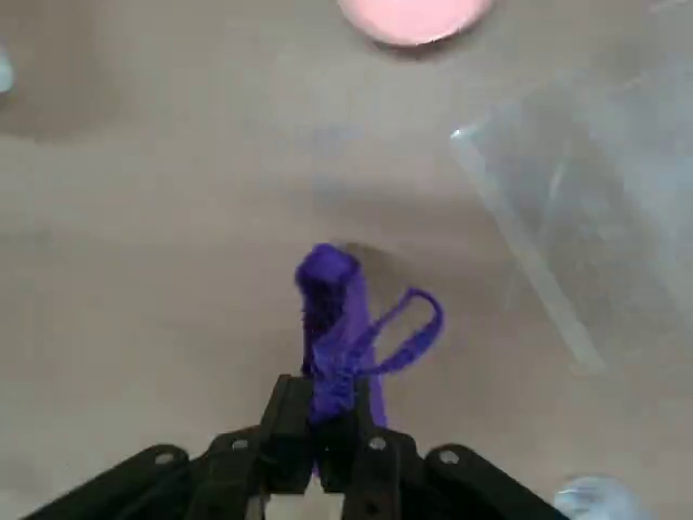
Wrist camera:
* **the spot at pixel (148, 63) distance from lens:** 43.1 cm.
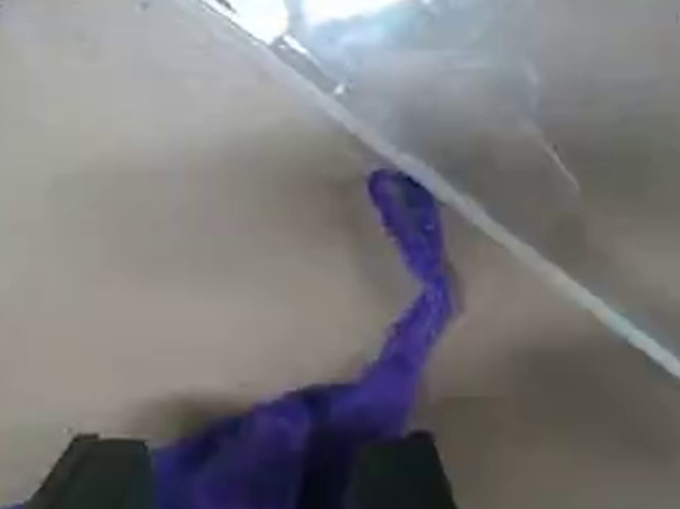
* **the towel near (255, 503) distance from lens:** 19.3 cm.
